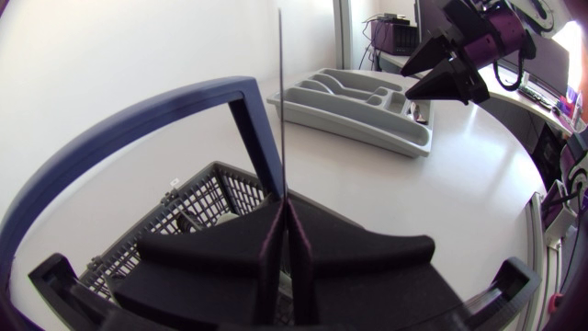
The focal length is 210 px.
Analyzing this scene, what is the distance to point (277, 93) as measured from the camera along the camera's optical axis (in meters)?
0.486

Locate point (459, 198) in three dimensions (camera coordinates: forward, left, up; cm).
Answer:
(23.7, -27.5, -7.6)

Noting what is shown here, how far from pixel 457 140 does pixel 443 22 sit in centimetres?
89.0

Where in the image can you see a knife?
(281, 102)

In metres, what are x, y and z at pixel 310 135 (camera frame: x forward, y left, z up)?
(0.424, -0.052, 0.030)

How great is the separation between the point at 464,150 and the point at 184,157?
1.981ft

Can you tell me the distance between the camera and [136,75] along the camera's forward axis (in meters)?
0.443

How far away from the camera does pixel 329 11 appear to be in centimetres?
97.0

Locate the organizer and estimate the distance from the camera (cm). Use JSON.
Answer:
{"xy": [358, 106], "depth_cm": 41.8}

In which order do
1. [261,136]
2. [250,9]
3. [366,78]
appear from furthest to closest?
[250,9] > [366,78] > [261,136]

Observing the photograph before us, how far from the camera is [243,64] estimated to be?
0.714 metres

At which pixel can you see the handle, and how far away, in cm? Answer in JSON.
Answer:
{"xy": [253, 120], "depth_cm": 10.4}

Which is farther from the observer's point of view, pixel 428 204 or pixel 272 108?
pixel 272 108

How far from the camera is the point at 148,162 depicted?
0.419m

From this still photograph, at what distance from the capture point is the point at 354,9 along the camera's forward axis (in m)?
1.191

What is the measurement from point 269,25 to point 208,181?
761 mm

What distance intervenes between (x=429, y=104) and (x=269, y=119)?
0.421 metres

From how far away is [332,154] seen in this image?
366 millimetres

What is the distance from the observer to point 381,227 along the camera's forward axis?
23.4 centimetres

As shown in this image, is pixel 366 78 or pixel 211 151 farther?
pixel 366 78
